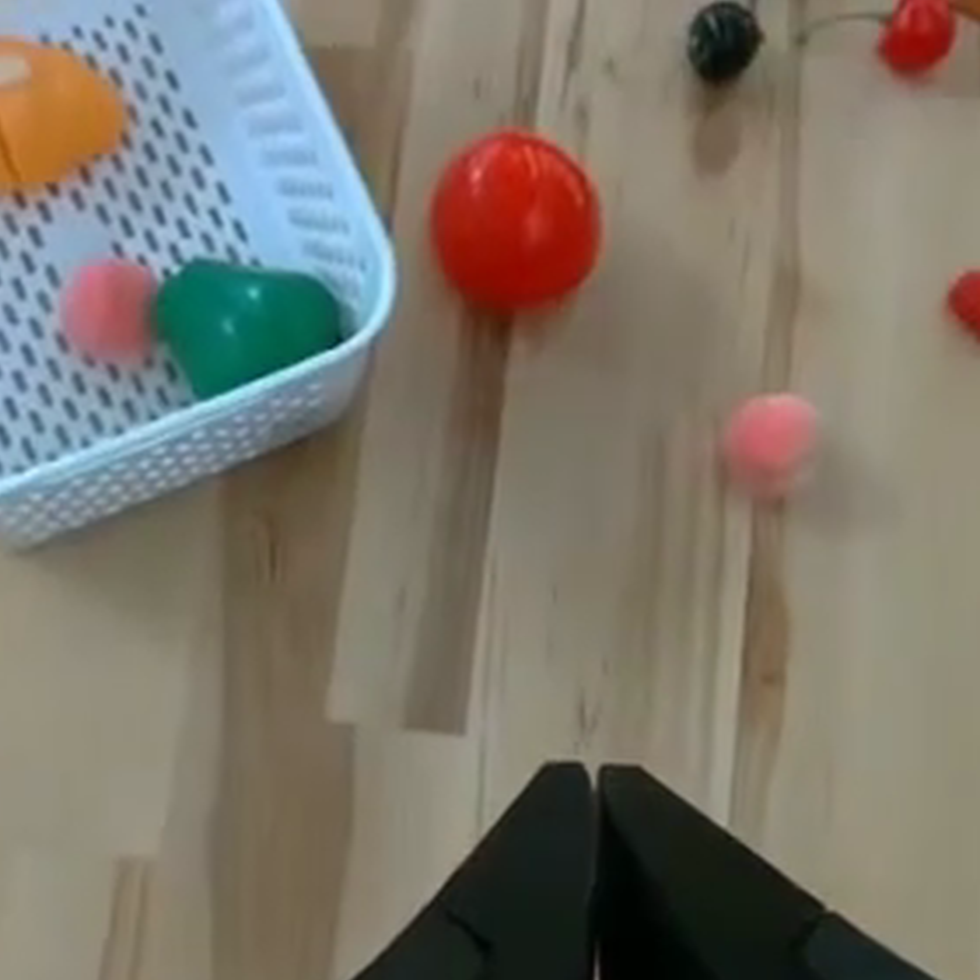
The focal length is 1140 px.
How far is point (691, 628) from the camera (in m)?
0.376
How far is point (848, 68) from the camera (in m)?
0.415
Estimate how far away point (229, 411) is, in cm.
29.1
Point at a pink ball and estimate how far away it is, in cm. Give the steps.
Position in the image: (106, 306)
Edges: (108, 260), (108, 362)
Span in the image = 362 - 260 = 102 px
Physical span ≈ 3.0 cm
Distance from the camera = focal length * physical span / span in the image = 1140 * 3.0 / 102 = 33.5 cm
